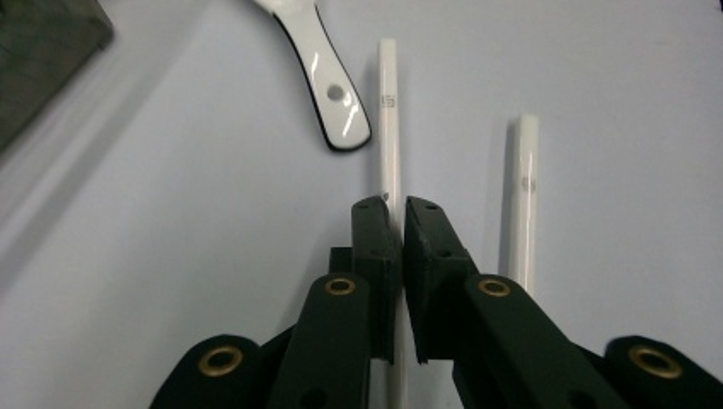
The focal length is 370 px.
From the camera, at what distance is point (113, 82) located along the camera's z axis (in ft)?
0.49

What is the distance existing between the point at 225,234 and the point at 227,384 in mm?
78

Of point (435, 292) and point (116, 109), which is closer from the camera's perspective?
point (435, 292)

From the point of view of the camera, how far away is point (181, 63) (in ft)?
0.51

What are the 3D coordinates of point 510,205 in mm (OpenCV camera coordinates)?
(53, 0, 131)

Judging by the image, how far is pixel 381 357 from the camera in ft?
0.26

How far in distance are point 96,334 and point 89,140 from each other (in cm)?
7.3

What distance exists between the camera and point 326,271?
119 mm

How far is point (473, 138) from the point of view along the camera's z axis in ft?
0.47

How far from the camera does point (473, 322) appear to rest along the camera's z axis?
0.219 ft

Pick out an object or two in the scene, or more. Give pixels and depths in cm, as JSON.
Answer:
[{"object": "white chopstick", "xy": [387, 120], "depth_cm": 14.1}]

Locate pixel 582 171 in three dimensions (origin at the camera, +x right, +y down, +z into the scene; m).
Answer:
(0.082, -0.013, 0.138)

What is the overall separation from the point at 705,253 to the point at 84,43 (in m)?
0.24

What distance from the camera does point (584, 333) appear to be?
0.368 ft

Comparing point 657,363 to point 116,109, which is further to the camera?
point 116,109

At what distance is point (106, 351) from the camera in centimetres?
10.7

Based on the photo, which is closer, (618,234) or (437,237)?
(437,237)

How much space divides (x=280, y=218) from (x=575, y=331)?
10.0cm
